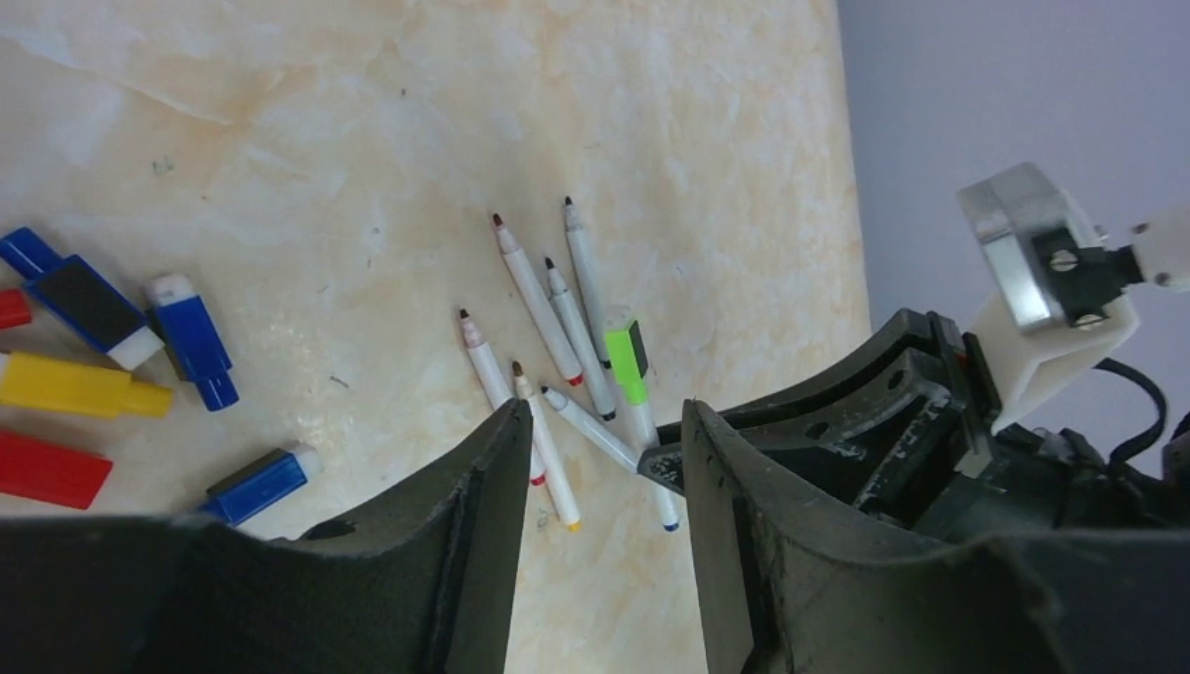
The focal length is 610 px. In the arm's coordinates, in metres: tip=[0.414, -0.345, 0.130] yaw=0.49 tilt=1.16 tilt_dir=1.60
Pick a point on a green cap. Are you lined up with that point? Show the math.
Green cap: pixel (626, 358)
Spot straight below the gripper: (391, 408)
Gap right in the picture ≈ 0.071 m
Gap up in the picture ≈ 0.020 m
Picture right, in the arm's axes = (cos(yaw), sin(yaw)) = (cos(0.49), sin(0.49)) = (0.882, 0.471)
Picture up, in the arm's axes = (-sin(yaw), cos(yaw)) = (-0.471, 0.882)
Move = gap right * picture right + gap up * picture up = 0.071 * (0.882, 0.471) + 0.020 * (-0.471, 0.882) = (0.053, 0.051) m
Goal = tip + move = (0.414, -0.345) + (0.053, 0.051) = (0.467, -0.294) m
Length of the move = sqrt(0.053^2 + 0.051^2) = 0.074 m
Lined up (within 0.02 m)? 0.074 >= 0.02, so no
